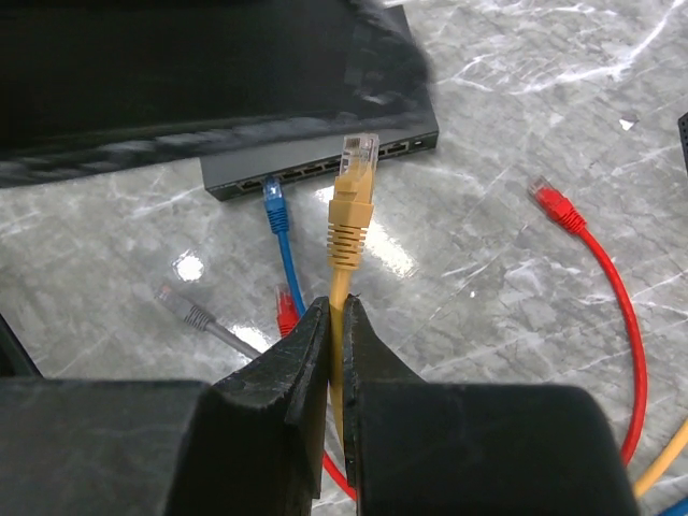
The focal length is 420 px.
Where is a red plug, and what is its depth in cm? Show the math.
Position in the image: (557, 206)
Opposite edges: (533, 182), (582, 232)
Span in pixels = √((582 - 533)² + (232 - 182)²) = 70 px
True span ≈ 4.5 cm
Depth = focal length · true span / span in pixels = 420 · 4.5 / 70 = 27.0 cm
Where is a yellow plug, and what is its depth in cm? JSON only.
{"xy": [349, 217], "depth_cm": 12.9}
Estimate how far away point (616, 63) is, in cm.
29.4
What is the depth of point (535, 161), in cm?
28.6
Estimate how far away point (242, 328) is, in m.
0.283
